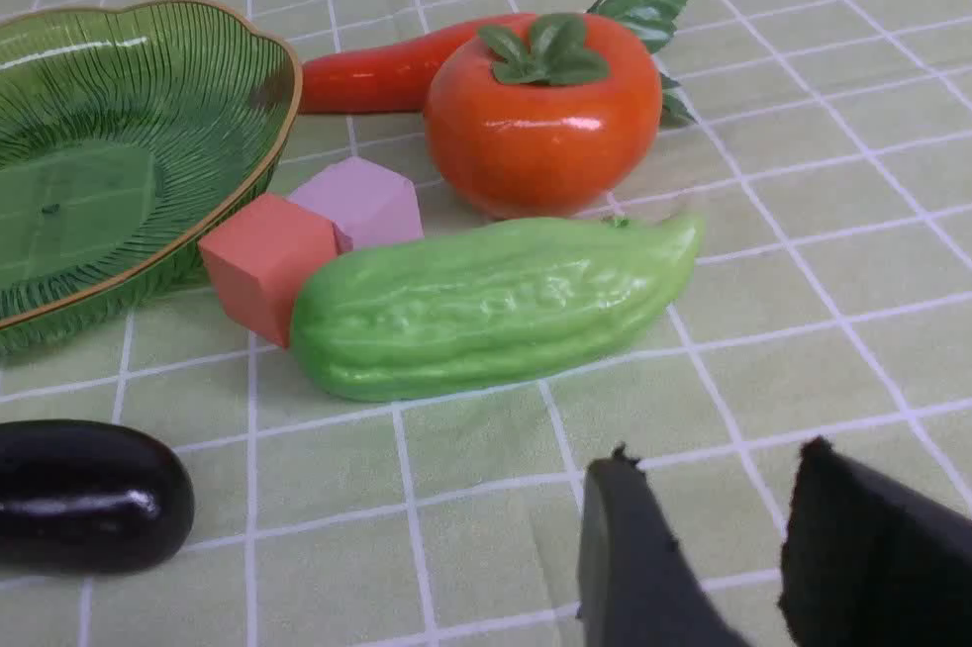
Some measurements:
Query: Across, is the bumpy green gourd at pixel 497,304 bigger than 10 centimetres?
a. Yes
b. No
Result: b
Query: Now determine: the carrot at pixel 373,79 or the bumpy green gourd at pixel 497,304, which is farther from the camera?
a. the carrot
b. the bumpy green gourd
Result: a
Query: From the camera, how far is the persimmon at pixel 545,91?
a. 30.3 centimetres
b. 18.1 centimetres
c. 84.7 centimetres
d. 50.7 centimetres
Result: a
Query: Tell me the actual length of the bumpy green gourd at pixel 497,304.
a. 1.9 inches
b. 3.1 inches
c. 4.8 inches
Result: c
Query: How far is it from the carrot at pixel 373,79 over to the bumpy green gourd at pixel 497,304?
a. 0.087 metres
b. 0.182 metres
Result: b
